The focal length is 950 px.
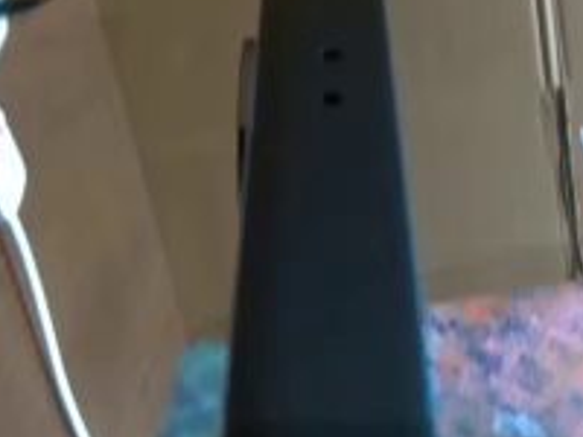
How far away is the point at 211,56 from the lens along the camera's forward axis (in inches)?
38.37

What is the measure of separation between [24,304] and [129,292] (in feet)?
0.816

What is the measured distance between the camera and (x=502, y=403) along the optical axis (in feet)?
3.727

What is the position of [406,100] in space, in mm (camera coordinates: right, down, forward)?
(122, -124, 999)

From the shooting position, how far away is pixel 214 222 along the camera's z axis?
3.419 ft

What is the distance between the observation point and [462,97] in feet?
3.263

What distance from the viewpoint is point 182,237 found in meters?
1.047

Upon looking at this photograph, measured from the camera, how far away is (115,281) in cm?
84.9

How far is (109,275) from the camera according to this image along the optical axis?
83.3 cm

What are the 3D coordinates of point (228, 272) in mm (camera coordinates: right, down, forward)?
(-69, 61, 1060)

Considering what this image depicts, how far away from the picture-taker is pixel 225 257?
1.058 m

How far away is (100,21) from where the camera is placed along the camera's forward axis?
950 mm

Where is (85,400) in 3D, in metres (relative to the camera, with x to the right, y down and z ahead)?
(-0.154, 0.137, 0.717)
